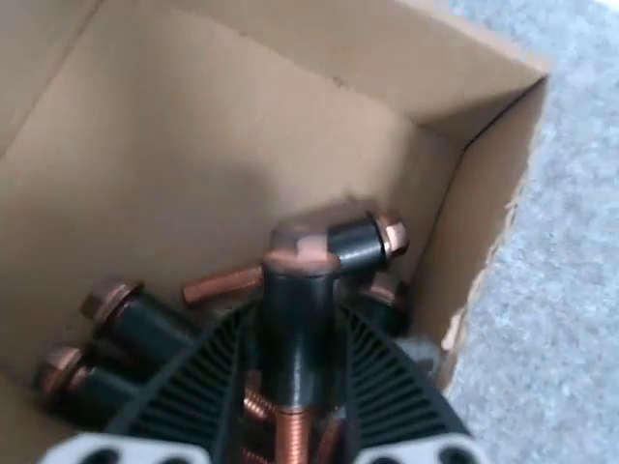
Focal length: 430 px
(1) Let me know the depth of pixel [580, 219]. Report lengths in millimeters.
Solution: Approx. 176 mm.
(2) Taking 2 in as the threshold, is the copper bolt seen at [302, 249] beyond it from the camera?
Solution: Yes.
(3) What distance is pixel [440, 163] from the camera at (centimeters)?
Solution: Approx. 17.2 cm.
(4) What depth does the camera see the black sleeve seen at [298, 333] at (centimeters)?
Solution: Approx. 10.5 cm.
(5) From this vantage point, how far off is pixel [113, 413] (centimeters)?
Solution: Approx. 12.8 cm.
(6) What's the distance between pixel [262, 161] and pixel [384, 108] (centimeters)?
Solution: Approx. 5.2 cm.
